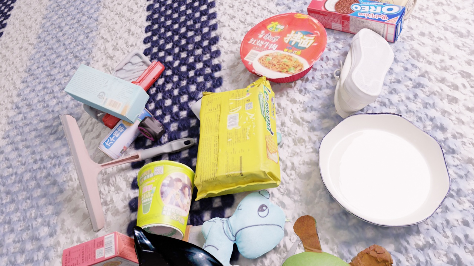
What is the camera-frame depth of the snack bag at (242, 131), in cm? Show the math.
Opposite edges: (259, 78), (259, 190)
Actual size parallel to the image plane ~ 21.6 cm
Apparent size = 190 - 78 = 112 px
Focal length ~ 340 px
Distance = focal length * actual size / apparent size = 340 * 21.6 / 112 = 65.6 cm
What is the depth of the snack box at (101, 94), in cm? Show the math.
Opposite edges: (71, 78), (144, 108)
Actual size parallel to the image plane ~ 17.6 cm
Apparent size = sqrt((144 - 71)**2 + (108 - 78)**2) = 79 px
Distance = focal length * actual size / apparent size = 340 * 17.6 / 79 = 75.7 cm
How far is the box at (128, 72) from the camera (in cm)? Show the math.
Opposite edges: (147, 58), (95, 119)
Actual size parallel to the image plane ~ 19.7 cm
Apparent size = sqrt((147 - 95)**2 + (119 - 58)**2) = 80 px
Distance = focal length * actual size / apparent size = 340 * 19.7 / 80 = 83.7 cm
